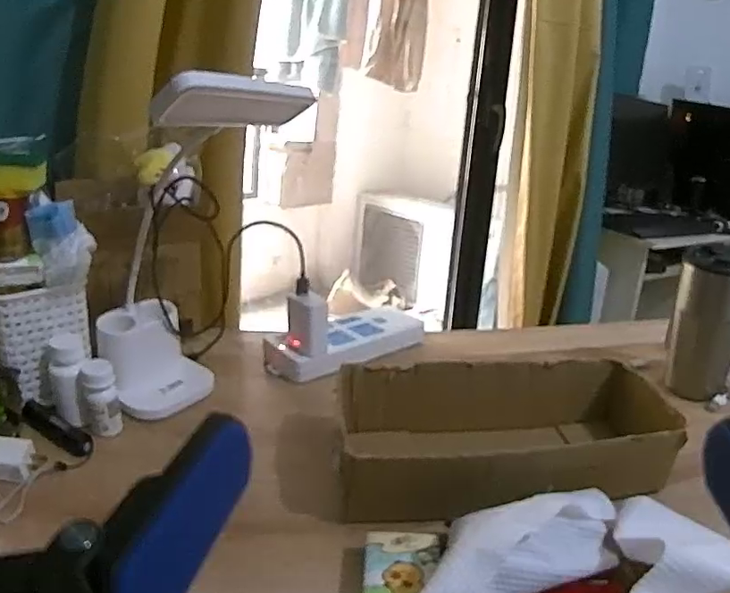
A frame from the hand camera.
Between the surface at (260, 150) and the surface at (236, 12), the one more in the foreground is the surface at (236, 12).
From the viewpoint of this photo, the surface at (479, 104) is 4.5 feet away.
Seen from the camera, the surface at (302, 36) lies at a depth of 5.4 feet.
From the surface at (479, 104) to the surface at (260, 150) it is 4.7 feet.
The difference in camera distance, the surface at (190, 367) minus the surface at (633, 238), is -2.6 feet.
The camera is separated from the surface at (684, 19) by 6.1 feet.
